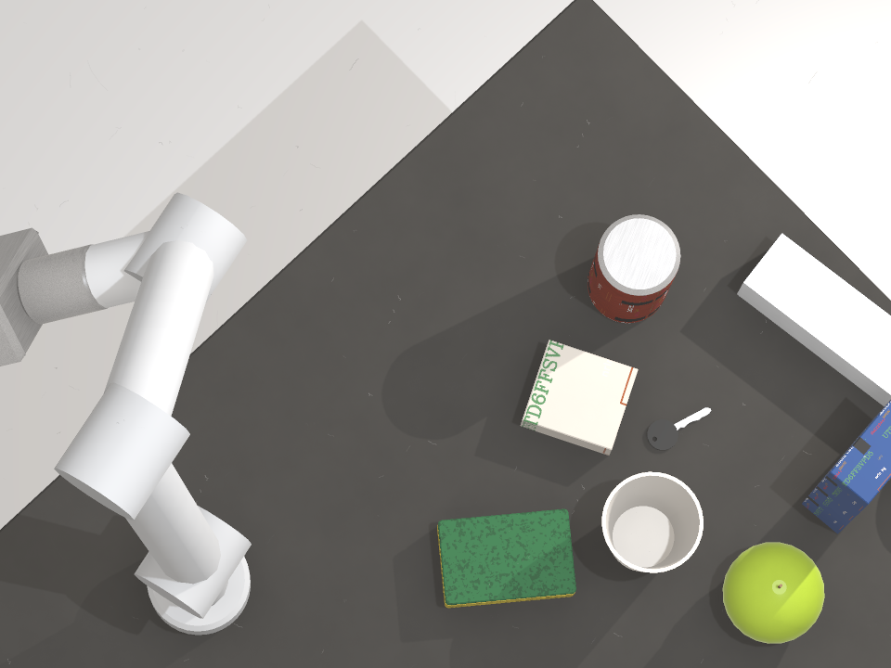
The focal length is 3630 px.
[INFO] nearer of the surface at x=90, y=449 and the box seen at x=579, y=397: the surface at x=90, y=449
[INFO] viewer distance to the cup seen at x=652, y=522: 296 cm
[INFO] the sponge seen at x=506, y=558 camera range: 293 cm
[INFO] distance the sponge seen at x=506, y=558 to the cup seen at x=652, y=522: 13 cm
